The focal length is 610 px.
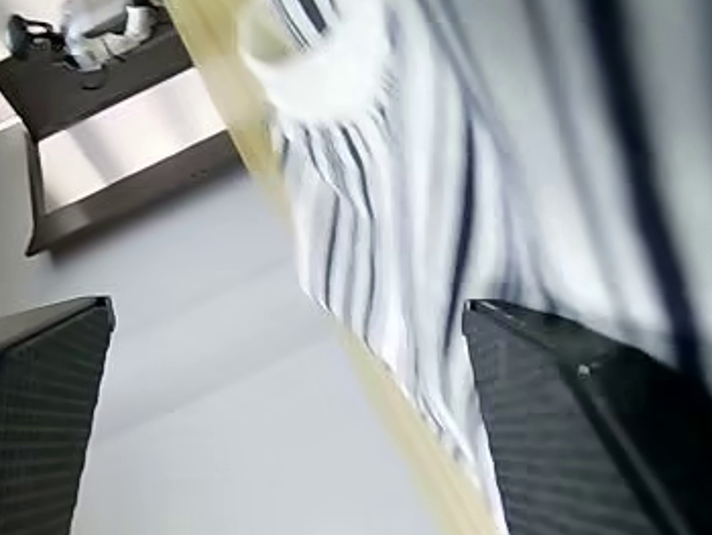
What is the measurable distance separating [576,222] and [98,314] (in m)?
0.07

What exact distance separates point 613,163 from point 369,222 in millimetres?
81

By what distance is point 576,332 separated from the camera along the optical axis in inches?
3.15

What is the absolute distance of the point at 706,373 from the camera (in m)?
0.07

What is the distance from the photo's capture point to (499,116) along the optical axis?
0.09 m

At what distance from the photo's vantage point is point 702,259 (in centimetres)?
6.7

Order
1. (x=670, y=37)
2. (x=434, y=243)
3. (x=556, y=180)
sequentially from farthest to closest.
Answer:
(x=434, y=243) → (x=556, y=180) → (x=670, y=37)

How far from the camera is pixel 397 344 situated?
0.540 ft

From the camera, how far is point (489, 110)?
0.297 feet

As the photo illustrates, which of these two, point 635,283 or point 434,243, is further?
point 434,243

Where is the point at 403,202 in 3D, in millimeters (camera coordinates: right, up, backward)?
(9, 13, -123)

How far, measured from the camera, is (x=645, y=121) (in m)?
0.07

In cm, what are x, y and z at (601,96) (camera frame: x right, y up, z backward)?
(2.6, 1.8, -7.0)

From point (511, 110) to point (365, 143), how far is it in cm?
5.2

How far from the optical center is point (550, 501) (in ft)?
0.24

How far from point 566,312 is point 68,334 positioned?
0.224ft

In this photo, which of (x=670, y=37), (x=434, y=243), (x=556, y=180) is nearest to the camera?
(x=670, y=37)

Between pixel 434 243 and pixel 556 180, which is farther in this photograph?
pixel 434 243

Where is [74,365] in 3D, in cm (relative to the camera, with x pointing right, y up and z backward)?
(-4.0, -1.4, -8.4)

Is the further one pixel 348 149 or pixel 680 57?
pixel 348 149

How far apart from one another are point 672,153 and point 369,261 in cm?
10.3

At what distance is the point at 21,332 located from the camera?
0.07 meters
